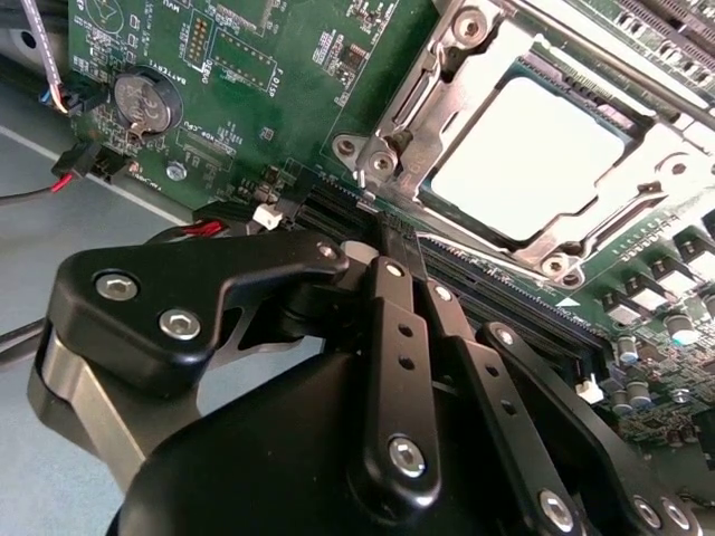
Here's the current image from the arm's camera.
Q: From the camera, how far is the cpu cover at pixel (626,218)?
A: Roughly 135 millimetres.
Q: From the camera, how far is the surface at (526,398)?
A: Roughly 104 millimetres.
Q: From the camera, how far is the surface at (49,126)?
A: Roughly 173 millimetres.
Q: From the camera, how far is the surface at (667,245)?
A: Roughly 143 millimetres.
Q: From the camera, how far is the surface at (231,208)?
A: Roughly 159 millimetres.
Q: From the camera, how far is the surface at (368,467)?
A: Roughly 61 millimetres.
